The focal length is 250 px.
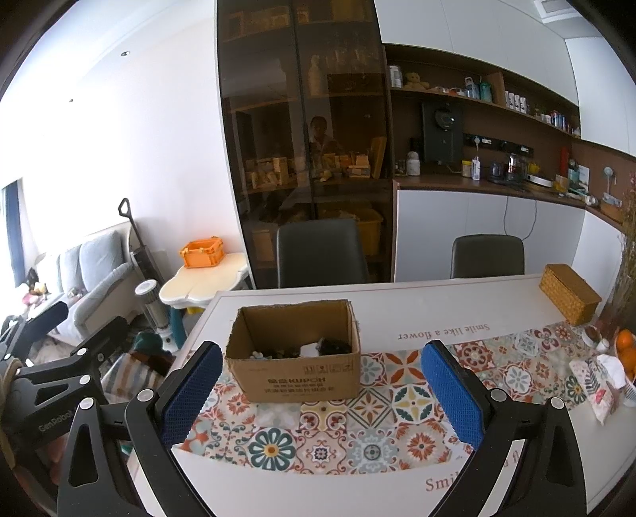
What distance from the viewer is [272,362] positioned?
378mm

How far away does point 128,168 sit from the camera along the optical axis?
56.88 inches

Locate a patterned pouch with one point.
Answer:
(596, 385)

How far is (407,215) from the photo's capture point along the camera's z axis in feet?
3.68

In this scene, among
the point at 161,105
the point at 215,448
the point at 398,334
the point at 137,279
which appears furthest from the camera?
the point at 137,279

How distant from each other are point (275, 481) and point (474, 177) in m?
1.63

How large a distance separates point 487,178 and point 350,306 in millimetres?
1376

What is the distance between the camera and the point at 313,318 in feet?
1.70

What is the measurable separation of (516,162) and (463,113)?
0.46 metres

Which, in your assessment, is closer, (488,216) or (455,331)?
(455,331)

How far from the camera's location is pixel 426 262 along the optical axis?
123.8 centimetres

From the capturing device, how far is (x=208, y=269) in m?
1.57

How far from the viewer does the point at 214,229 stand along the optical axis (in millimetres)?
1695

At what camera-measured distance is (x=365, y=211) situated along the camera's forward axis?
1388mm

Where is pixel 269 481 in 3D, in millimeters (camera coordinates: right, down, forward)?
(-91, 359, 305)

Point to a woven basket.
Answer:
[568, 294]

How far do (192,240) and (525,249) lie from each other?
235.7cm

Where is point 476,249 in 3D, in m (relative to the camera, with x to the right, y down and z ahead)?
(0.562, -0.088, 0.765)

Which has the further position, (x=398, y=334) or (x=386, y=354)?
(x=398, y=334)
